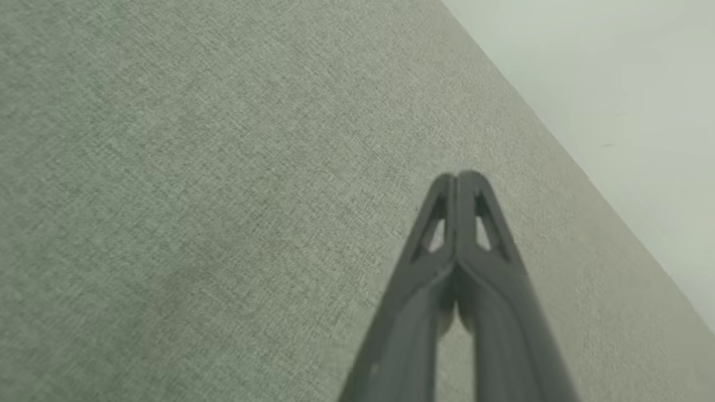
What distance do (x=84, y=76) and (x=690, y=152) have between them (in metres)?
0.677

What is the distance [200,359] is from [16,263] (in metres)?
0.057

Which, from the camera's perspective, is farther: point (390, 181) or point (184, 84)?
point (390, 181)

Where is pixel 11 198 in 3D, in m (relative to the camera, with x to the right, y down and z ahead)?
(-0.097, -0.001, 0.154)

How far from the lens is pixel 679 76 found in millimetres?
539

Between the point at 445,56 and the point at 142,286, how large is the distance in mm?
290

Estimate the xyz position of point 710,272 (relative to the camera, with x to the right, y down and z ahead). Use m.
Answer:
(0.551, 0.116, 0.679)

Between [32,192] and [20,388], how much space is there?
0.054 meters

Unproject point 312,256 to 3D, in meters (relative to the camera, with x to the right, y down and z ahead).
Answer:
(-0.017, 0.022, 0.204)

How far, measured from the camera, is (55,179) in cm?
16.3

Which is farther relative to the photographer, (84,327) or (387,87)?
(387,87)

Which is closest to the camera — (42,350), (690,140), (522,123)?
(42,350)

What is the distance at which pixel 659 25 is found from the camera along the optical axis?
1.691 ft

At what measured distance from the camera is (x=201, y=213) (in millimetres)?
186

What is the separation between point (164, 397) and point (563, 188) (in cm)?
34.3

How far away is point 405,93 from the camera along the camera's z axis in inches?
11.97

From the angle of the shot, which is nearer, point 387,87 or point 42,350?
point 42,350

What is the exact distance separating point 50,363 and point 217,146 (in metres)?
0.089

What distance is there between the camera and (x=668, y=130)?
0.580 meters

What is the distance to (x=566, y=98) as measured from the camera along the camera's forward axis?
60.1 cm

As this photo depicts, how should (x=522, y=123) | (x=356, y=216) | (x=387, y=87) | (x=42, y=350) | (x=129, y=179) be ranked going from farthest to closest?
1. (x=522, y=123)
2. (x=387, y=87)
3. (x=356, y=216)
4. (x=129, y=179)
5. (x=42, y=350)

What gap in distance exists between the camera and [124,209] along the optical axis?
171 millimetres

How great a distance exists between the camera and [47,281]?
0.153 meters
